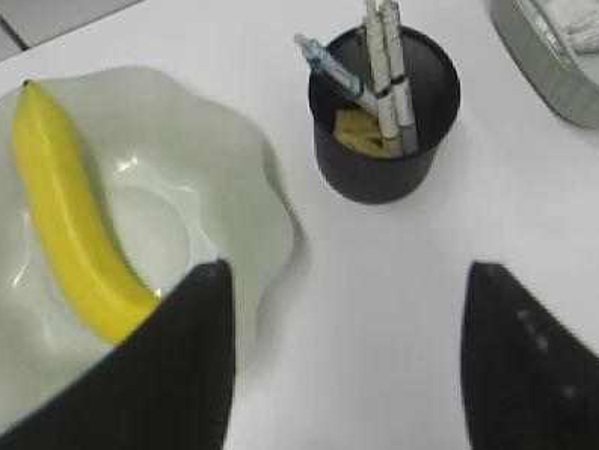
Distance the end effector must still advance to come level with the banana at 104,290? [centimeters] 25.5 cm
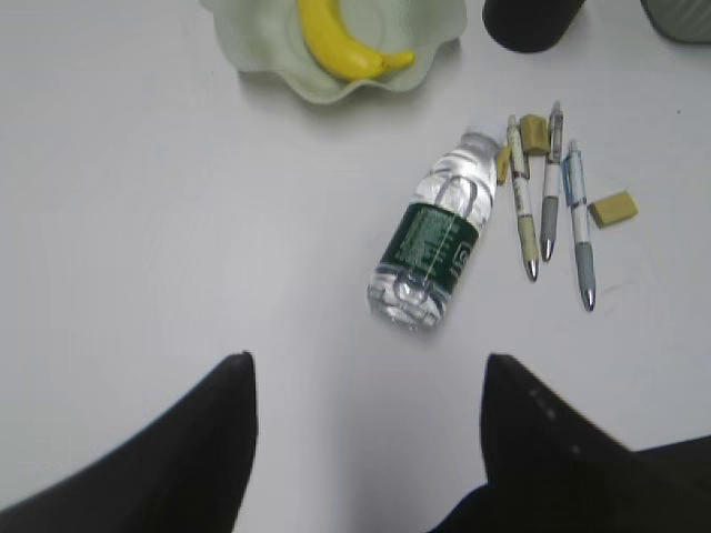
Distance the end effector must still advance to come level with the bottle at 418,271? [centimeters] 24.6 cm
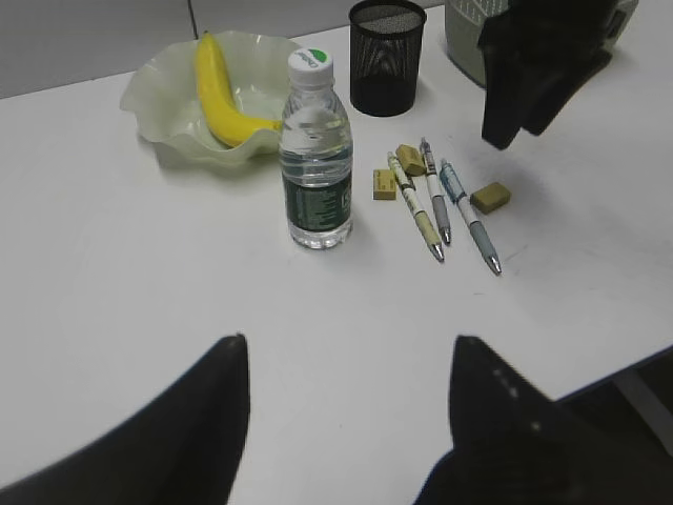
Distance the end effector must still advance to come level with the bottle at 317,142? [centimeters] 27.1 cm
